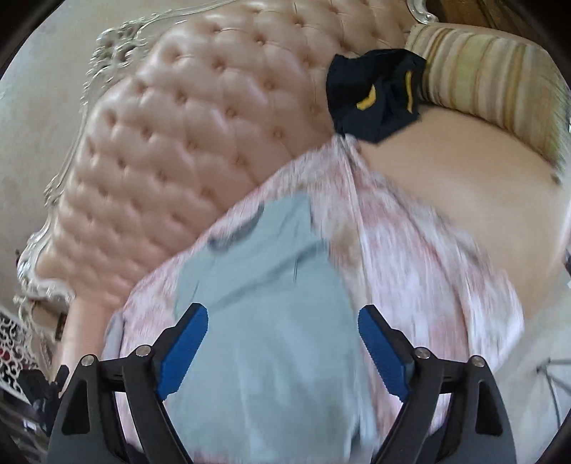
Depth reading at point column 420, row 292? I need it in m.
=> roughly 0.209 m
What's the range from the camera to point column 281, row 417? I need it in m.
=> roughly 0.197 m
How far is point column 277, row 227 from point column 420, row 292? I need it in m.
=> roughly 0.244 m
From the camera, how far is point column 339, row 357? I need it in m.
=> roughly 0.209 m
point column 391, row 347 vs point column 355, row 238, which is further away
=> point column 355, row 238
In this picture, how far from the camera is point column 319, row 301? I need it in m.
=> roughly 0.260 m
